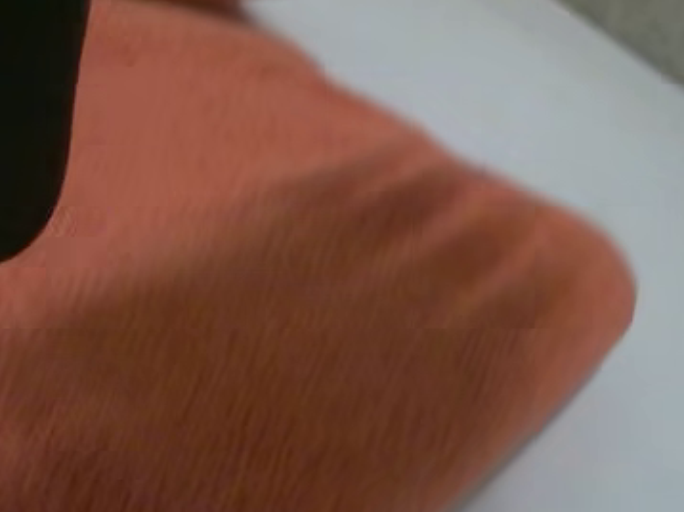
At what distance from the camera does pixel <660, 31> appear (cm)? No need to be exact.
64 cm.

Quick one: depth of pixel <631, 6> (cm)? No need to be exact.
65 cm.

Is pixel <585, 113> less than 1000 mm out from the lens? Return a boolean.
True

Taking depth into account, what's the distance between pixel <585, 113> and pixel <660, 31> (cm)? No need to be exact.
20 cm.

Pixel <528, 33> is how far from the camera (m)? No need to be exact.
0.57 m.

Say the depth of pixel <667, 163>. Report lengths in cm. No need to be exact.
51 cm.

